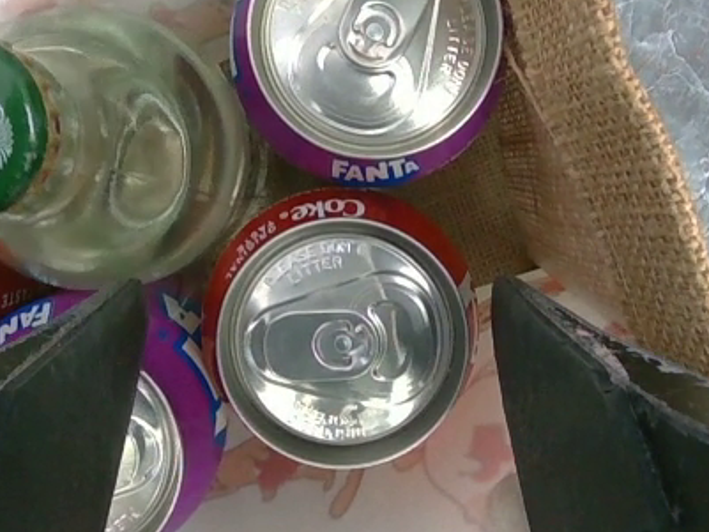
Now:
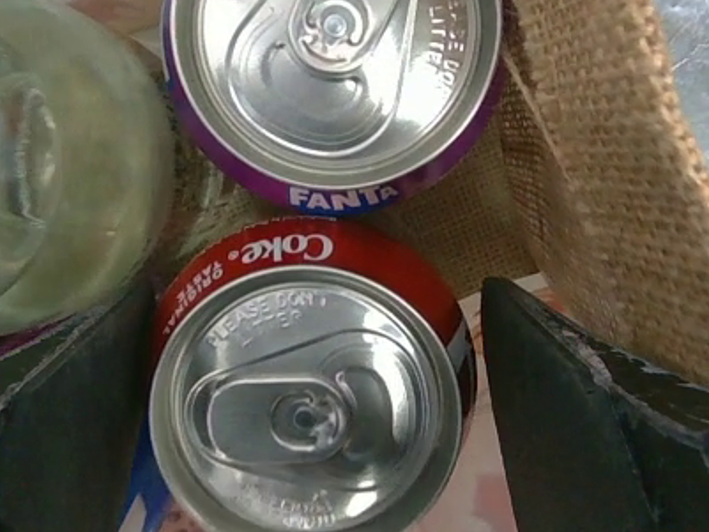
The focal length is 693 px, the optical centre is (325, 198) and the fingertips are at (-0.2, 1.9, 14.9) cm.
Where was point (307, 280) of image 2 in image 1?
[345, 232]
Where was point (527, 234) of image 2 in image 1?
[524, 219]
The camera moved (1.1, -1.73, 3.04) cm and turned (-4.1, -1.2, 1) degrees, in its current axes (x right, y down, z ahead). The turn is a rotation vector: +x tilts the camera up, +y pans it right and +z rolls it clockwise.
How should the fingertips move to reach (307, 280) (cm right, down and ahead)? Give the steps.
Same point in image 1: (345, 232)
Lens distortion: small
With the camera's turn undone = (345, 232) rotated by (4.1, 1.2, -1) degrees = (360, 182)
Parallax in y = 182 - 280 = -98 px
Pixels from centre = 182 - 198 = -16 px
Depth = (focal length * move down - pixels from centre * move ahead) / parallax = (693 * (-1.73) - (-16) * 3.04) / (-98) = (-1198.89 - (-48.64)) / (-98) = -1150.25 / (-98) = 11.7 cm
Right of the camera = (x - centre x) * depth / focal length = (307 - 325) * 11.7 / 693 = -0.3 cm
Down from the camera = (y - centre y) * depth / focal length = (280 - 198) * 11.7 / 693 = 1.4 cm
From the fingertips = (right, down, depth) - fingertips = (-0.3, 1.4, 11.7) - (-0.2, 1.9, 14.9) = (-0.1, -0.5, -3.2) cm
Is that point where the fingertips would close? no
